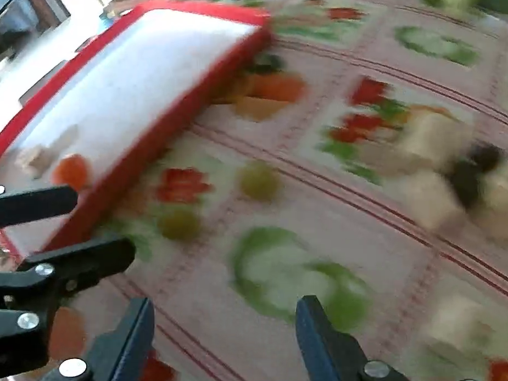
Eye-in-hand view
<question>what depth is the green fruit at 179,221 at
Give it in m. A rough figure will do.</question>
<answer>about 0.20 metres</answer>
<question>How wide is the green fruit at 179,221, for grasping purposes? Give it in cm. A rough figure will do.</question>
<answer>about 3 centimetres</answer>
